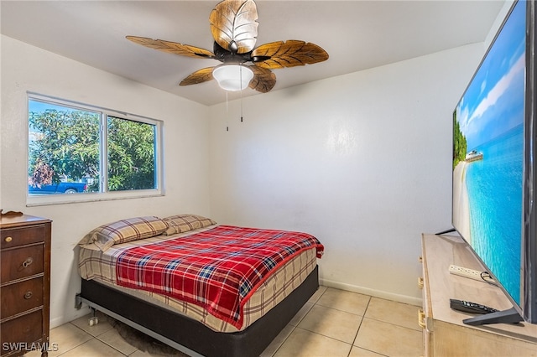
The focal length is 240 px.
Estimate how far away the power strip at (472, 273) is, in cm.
117.4
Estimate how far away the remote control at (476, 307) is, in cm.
86.0
